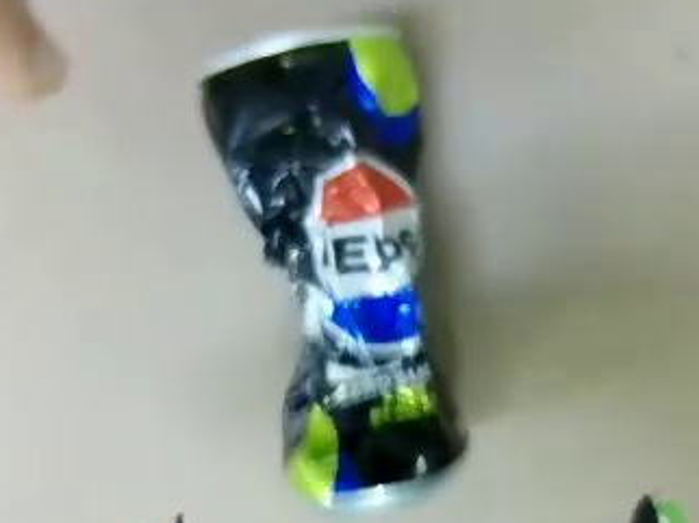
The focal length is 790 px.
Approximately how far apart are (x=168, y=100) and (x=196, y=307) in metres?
0.064

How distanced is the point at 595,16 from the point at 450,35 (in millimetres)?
39

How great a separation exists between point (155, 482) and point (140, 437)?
0.056 ft

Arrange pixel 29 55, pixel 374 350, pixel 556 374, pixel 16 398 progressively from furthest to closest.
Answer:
pixel 16 398, pixel 556 374, pixel 374 350, pixel 29 55

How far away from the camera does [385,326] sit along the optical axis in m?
0.182

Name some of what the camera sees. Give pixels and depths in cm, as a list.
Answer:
- can (337, 263): 18.1 cm

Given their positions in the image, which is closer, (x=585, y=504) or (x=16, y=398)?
(x=585, y=504)

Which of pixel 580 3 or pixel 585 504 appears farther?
pixel 585 504

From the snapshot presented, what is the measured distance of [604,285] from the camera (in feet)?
0.678

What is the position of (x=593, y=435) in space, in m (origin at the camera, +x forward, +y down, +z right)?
(0.215, 0.049, 0.069)

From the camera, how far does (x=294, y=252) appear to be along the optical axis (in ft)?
0.608

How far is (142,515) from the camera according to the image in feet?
0.873

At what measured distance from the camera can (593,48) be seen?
0.646ft

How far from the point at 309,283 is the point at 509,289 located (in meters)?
0.060

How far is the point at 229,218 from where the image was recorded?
0.235 meters

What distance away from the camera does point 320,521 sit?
24.5 cm

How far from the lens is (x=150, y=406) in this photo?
25.5cm

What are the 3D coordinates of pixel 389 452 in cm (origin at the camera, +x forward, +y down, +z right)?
(18.3, 4.5, 0.9)
